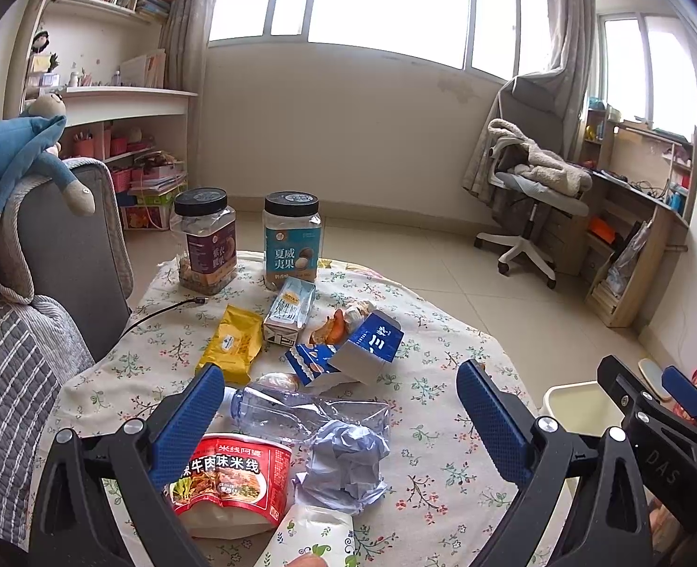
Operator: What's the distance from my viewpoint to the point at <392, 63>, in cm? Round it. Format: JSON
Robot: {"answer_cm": 126}
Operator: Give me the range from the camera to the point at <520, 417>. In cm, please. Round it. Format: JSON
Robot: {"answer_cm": 7}
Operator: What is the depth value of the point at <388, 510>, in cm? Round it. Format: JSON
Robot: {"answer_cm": 21}
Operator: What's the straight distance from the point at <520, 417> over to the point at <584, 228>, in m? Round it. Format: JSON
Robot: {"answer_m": 2.01}
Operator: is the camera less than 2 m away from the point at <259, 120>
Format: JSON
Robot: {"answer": true}
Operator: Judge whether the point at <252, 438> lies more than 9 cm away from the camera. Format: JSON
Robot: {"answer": true}
